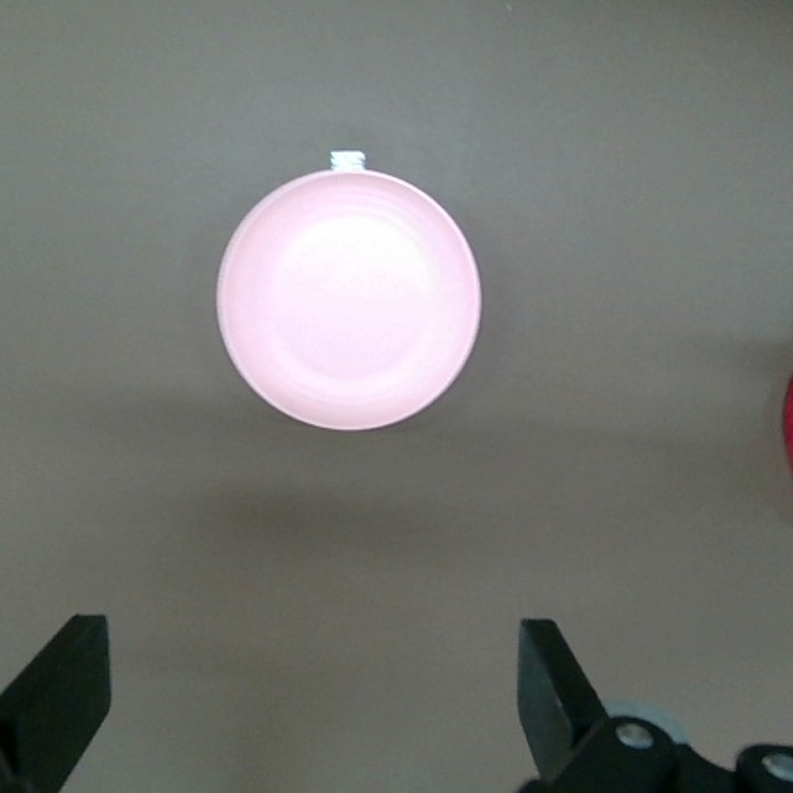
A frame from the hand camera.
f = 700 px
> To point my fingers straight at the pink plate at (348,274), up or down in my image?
Up.
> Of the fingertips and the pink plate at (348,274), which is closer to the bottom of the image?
The fingertips.
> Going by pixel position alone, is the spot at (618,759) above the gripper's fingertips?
No.
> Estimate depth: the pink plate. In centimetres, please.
54.3 cm.
